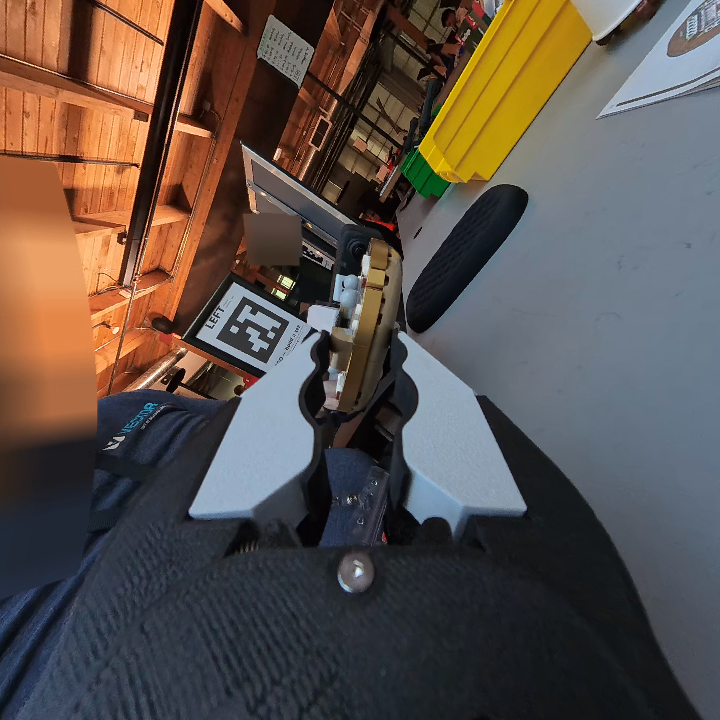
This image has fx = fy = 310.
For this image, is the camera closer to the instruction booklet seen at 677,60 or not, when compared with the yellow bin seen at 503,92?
Yes.
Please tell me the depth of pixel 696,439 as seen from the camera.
101 millimetres.
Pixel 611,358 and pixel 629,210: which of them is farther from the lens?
Pixel 629,210.
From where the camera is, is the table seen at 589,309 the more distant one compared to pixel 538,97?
No.
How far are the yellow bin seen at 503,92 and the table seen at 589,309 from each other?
375 millimetres.
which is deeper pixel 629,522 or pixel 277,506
Pixel 629,522.
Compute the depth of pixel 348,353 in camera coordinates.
144 millimetres.
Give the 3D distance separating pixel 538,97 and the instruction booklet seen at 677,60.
223 millimetres.
